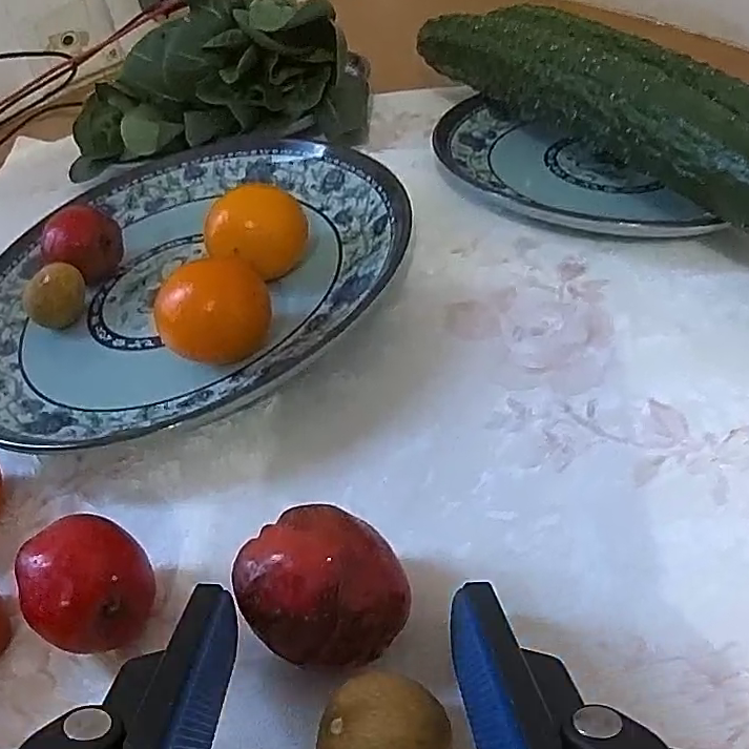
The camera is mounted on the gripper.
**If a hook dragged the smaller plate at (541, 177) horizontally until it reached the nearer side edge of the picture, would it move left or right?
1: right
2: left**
1

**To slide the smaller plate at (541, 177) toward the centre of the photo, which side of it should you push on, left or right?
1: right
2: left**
1

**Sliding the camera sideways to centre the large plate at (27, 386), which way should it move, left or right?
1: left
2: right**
1

